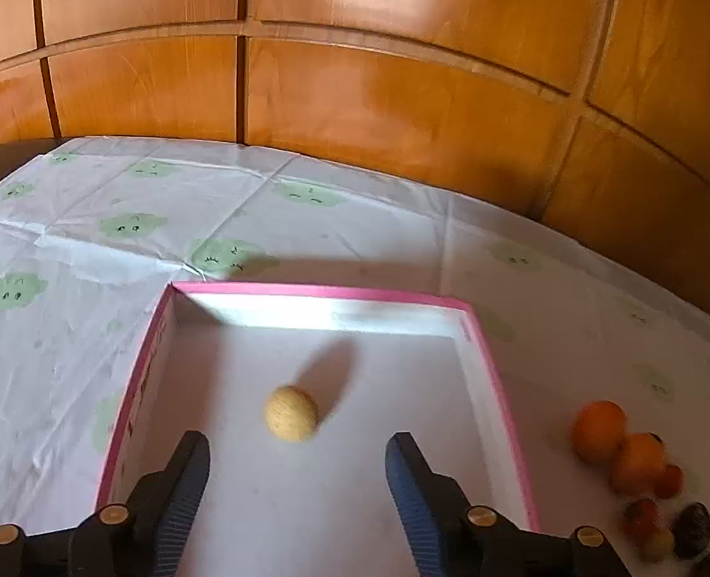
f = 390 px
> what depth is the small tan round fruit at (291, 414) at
16.9 centimeters or so.
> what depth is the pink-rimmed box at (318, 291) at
22.6 centimeters or so.
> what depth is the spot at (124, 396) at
14.9 centimeters or so.
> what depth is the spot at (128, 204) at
32.1 centimeters or so.
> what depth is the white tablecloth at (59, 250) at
26.3 centimeters or so.
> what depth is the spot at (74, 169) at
37.6 centimeters or so.
